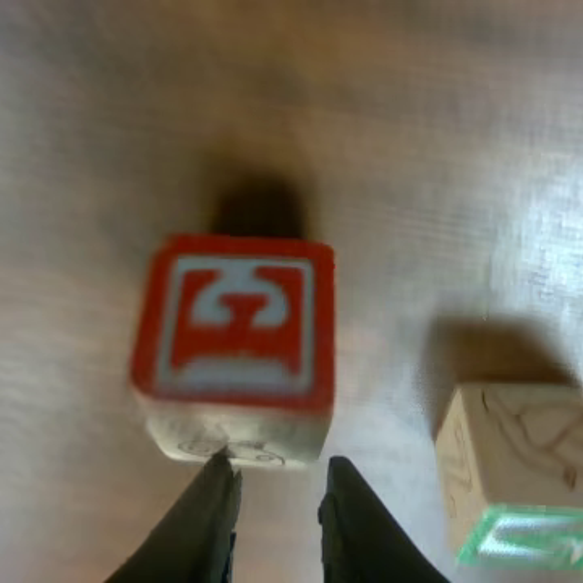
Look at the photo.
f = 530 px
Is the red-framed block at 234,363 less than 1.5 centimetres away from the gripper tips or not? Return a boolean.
false
